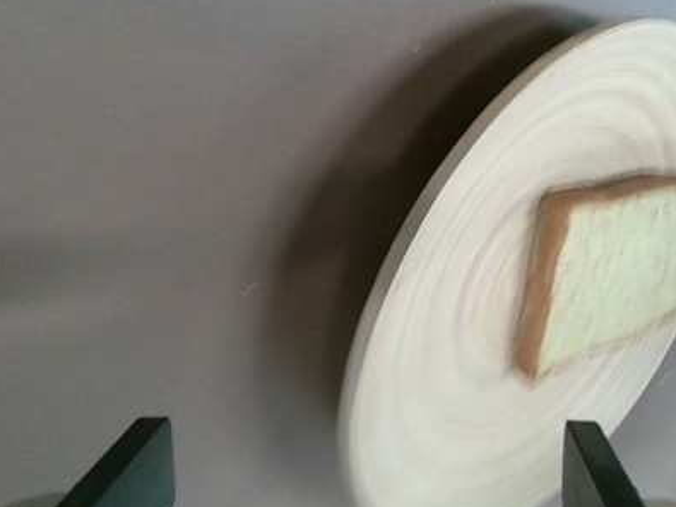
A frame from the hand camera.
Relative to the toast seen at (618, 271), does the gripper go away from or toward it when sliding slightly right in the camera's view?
toward

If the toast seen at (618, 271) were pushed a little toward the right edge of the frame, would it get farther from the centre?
yes

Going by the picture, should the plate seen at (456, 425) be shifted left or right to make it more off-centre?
right

